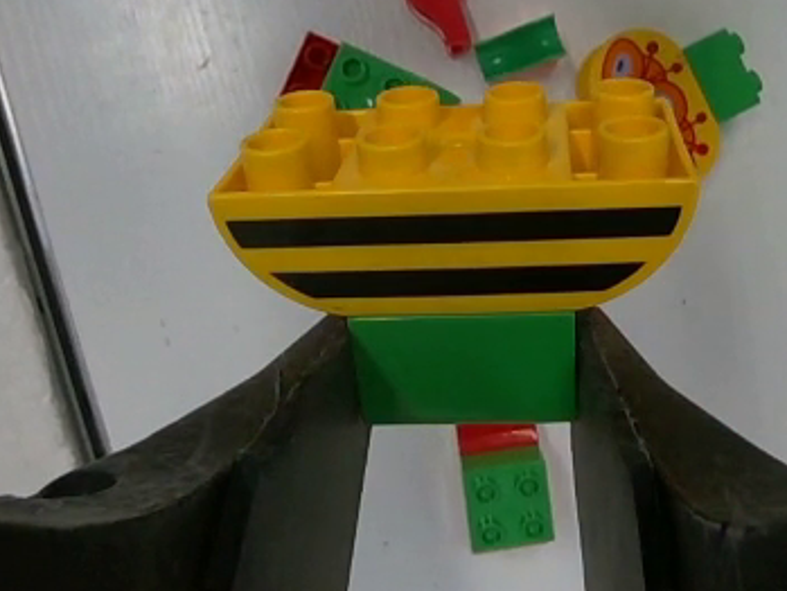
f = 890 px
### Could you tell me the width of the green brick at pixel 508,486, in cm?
Around 3.2cm

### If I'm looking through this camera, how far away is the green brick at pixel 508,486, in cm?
Around 33.0cm

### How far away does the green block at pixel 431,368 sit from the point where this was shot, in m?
Around 0.132m

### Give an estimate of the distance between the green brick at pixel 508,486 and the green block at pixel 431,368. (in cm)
Around 21.4cm

